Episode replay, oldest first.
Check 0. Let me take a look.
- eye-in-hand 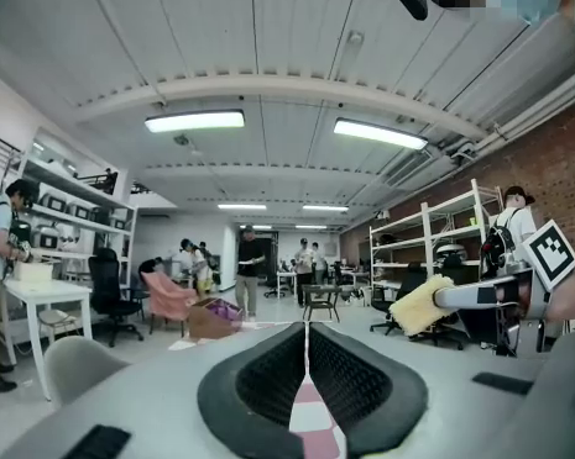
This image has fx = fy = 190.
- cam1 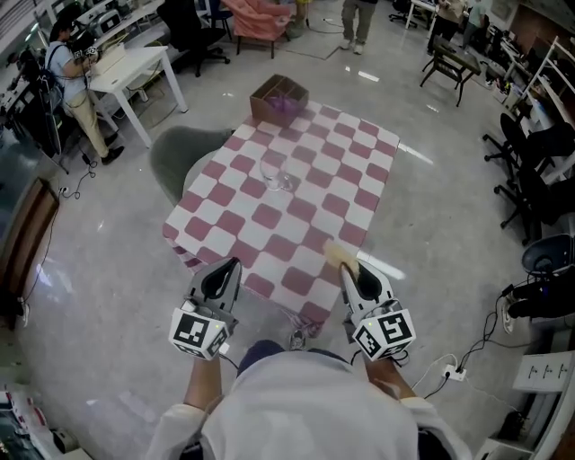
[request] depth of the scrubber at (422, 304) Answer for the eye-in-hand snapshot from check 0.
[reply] I'd say 20 cm.
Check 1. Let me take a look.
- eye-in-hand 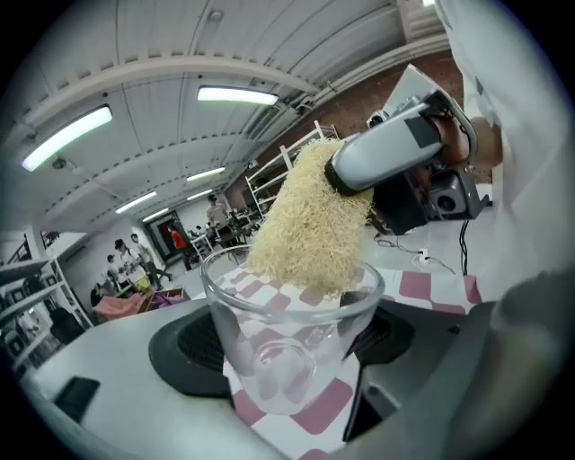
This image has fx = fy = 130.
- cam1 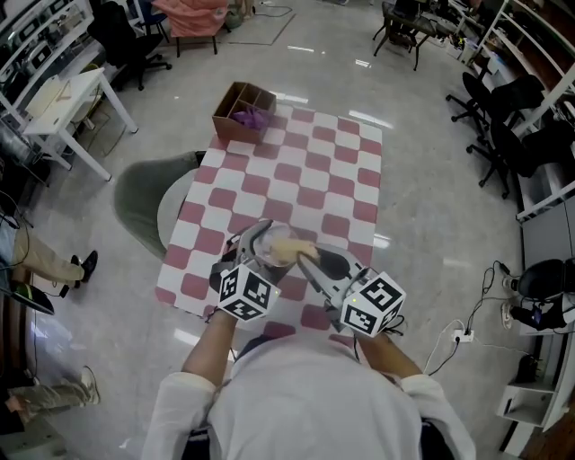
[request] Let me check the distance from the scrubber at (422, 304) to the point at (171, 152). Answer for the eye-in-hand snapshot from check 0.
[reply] approx 397 cm
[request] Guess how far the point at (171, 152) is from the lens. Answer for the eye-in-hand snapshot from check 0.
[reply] Its depth is about 304 cm.
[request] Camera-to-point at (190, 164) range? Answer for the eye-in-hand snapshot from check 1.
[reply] Somewhere near 328 cm.
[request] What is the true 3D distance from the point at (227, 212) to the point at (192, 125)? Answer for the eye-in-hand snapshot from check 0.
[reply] 355 cm or so.
